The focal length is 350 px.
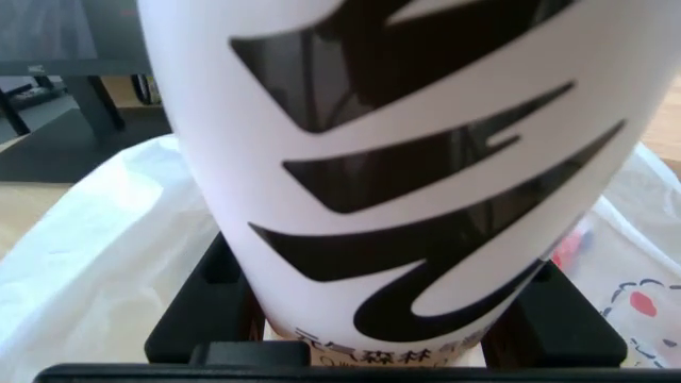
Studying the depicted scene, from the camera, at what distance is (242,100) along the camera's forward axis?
0.146 ft

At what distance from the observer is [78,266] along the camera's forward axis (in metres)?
0.093

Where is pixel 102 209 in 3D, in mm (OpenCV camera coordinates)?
(-69, 5, 101)

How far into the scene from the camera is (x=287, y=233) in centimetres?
5.7

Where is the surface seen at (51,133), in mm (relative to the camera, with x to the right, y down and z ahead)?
(-402, -83, 485)

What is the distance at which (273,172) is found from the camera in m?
0.050

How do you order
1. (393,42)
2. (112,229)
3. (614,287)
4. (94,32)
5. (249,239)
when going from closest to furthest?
1. (393,42)
2. (249,239)
3. (112,229)
4. (614,287)
5. (94,32)

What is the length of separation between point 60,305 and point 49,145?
19.19 inches

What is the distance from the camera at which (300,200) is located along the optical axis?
0.052 meters

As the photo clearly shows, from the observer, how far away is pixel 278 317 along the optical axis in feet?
0.261

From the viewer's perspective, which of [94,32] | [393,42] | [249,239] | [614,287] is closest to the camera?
[393,42]

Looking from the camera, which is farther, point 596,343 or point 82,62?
point 82,62

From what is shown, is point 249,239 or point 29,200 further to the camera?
point 29,200

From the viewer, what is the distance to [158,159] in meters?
0.117

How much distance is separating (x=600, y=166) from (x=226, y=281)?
0.252 ft

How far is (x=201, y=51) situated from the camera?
0.140 ft

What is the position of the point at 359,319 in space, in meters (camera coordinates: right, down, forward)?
(0.004, 0.025, 0.067)

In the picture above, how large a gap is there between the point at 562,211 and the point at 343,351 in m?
0.052

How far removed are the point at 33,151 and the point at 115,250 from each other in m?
0.483

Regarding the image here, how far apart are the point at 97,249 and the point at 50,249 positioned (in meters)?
0.011

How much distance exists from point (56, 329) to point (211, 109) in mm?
91

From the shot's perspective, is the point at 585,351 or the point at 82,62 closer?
the point at 585,351

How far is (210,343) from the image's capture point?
0.065m
